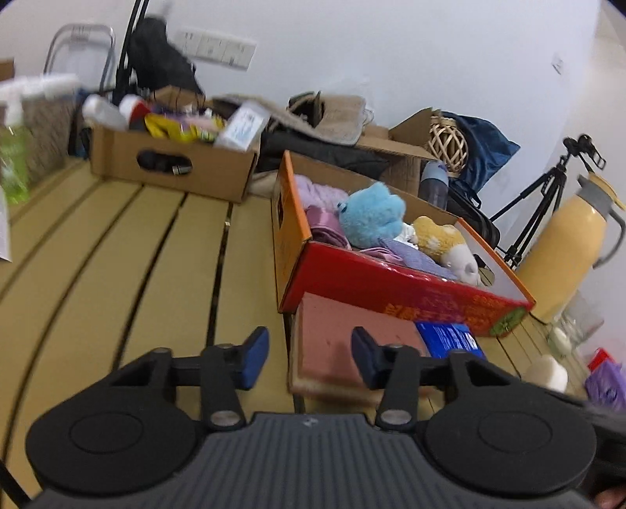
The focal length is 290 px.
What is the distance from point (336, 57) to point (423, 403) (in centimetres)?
92.5

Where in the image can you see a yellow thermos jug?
[563, 250]

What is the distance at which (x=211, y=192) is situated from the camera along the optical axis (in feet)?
1.123

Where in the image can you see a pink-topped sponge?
[344,344]

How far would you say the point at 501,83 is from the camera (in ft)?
2.675

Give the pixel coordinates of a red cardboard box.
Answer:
[411,285]

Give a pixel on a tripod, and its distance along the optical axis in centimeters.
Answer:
(540,207), 86.6 centimeters

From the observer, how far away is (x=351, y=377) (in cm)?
16.7

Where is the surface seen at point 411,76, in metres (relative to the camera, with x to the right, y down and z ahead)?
(0.334, -0.622, 0.800)

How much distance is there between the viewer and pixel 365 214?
33.3cm

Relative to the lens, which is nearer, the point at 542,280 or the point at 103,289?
the point at 103,289

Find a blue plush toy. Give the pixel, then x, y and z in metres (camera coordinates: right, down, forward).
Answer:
(371,215), at (0.070, -0.053, 0.333)

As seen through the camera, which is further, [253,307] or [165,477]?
[253,307]

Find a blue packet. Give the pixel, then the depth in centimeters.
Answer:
(449, 338), 25.1 centimeters

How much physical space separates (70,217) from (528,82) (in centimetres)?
149.4

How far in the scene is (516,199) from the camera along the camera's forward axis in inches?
35.45

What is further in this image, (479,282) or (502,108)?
(502,108)

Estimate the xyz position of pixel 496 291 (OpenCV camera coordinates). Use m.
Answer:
(0.273, 0.044, 0.368)

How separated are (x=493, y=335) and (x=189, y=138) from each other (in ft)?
1.483

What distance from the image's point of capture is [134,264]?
212 millimetres

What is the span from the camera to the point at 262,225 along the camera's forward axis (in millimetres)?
338

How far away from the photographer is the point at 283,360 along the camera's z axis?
0.198 metres

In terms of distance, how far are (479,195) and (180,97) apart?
1184 mm
